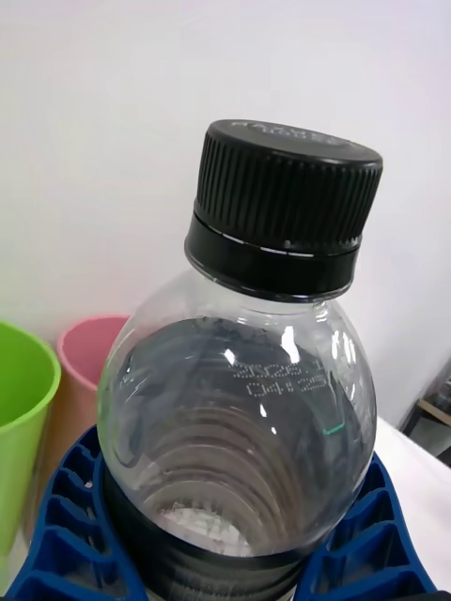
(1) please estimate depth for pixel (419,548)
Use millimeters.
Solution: 539
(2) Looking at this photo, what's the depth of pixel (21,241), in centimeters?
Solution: 33.2
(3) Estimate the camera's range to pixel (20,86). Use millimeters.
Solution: 285
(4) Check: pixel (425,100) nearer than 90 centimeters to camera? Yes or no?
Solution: yes
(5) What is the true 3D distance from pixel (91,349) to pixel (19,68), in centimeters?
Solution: 25.4
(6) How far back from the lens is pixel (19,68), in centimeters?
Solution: 28.0
